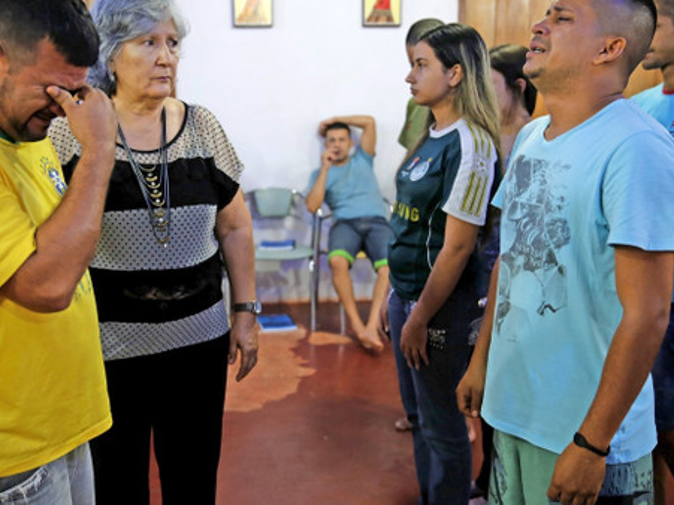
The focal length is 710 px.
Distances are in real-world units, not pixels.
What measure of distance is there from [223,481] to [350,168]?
110 inches

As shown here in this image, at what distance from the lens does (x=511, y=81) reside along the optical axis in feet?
8.21

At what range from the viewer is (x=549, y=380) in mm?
1308

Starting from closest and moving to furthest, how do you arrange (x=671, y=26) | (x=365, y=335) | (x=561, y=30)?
(x=561, y=30), (x=671, y=26), (x=365, y=335)

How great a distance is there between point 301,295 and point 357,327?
3.30 feet

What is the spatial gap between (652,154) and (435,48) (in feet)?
3.30

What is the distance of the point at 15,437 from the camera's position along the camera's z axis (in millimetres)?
1146

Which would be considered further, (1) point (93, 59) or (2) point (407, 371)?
(2) point (407, 371)

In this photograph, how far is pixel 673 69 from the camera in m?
2.13

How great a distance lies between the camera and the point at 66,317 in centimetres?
121

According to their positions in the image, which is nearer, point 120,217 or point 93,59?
point 93,59

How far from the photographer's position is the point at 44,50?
3.66 feet

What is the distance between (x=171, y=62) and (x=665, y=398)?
165 centimetres

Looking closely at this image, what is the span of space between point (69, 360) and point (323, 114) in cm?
413

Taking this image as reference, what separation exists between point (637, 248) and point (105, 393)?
977 mm

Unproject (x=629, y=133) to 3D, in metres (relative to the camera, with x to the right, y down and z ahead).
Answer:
(0.48, -0.20, 1.19)

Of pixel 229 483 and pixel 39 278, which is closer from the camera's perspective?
pixel 39 278

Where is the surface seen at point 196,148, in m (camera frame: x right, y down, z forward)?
(-0.35, -0.26, 1.73)

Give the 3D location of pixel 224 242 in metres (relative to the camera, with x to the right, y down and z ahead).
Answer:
(-0.30, -0.03, 1.90)

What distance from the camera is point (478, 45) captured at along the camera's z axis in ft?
6.79

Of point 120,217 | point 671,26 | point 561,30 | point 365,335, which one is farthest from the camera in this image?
point 365,335

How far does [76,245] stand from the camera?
1.09 meters

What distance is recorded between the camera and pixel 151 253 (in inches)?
65.3
